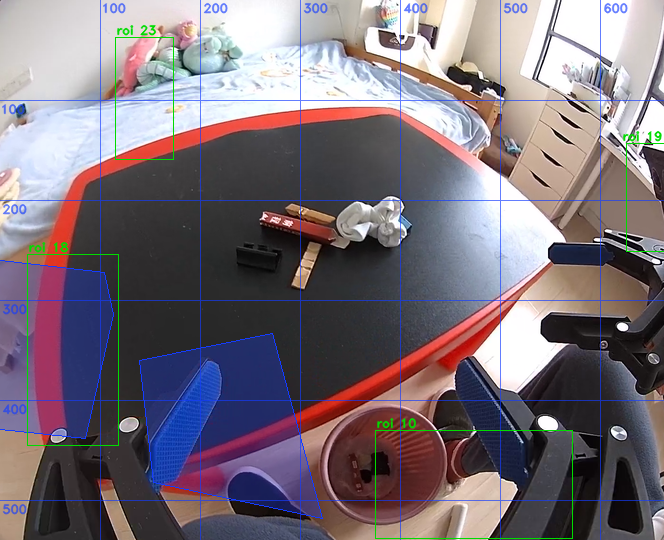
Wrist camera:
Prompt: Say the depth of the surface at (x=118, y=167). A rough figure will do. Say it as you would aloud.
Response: Thirty-eight centimetres

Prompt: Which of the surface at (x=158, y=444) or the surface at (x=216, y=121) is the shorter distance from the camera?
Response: The surface at (x=158, y=444)

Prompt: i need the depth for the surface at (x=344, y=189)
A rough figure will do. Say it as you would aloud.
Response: Thirty-seven centimetres

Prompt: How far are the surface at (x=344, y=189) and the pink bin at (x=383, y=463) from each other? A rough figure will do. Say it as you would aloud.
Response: Fifty-five centimetres

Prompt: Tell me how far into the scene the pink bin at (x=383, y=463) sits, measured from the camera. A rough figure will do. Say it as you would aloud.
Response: Fifty-two centimetres

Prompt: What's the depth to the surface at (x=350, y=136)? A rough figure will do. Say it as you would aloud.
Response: Forty-eight centimetres

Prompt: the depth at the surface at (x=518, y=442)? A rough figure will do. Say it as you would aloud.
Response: Six centimetres

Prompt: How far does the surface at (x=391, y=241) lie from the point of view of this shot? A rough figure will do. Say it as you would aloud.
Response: Thirty centimetres

